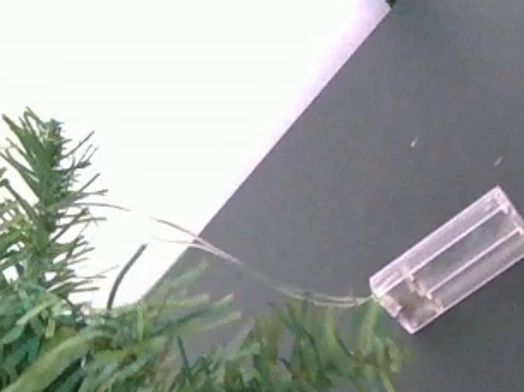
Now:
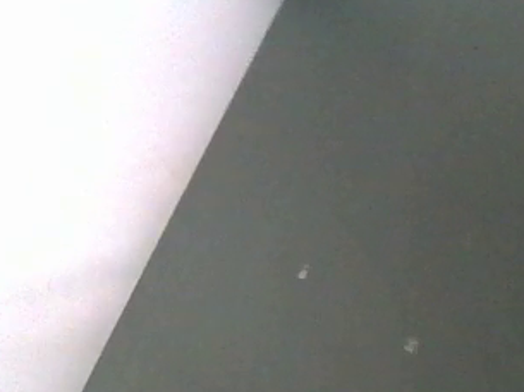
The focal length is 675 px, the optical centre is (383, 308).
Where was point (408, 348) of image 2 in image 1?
[496, 162]
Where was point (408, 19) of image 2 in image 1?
[502, 10]
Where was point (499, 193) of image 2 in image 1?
out of view
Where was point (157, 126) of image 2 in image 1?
[275, 76]
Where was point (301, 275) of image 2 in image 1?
[410, 145]
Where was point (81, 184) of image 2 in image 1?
[212, 103]
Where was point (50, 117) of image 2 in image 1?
[206, 47]
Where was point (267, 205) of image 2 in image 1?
[380, 115]
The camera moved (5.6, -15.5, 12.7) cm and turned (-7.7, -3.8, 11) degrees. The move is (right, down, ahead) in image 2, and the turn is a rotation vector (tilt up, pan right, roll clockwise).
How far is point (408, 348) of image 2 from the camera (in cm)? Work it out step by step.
Match in image 1: (496, 162)
Lens distortion: small
With the camera's turn undone = (496, 162) rotated by (7.7, 3.8, -11) degrees = (507, 37)
Parallax in y = 37 - 348 = -311 px
Pixels from centre = 37 - 308 = -271 px
Depth = (focal length × move down - pixels from centre × move ahead) / parallax = (675 × (-15.5) - (-271) × 12.7) / (-311) = (-10462.5 - (-3441.7)) / (-311) = -7020.8 / (-311) = 22.6 cm
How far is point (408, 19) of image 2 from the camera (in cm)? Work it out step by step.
Match in image 1: (502, 10)
Lens distortion: small
With the camera's turn undone = (502, 10) rotated by (7.7, 3.8, -11) degrees = (486, -134)
Parallax in y = -134 - 19 = -153 px
Pixels from centre = -134 - 308 = -442 px
Depth = (focal length × move down - pixels from centre × move ahead) / parallax = (675 × (-15.5) - (-442) × 12.7) / (-153) = (-10462.5 - (-5613.4)) / (-153) = -4849.1 / (-153) = 31.7 cm
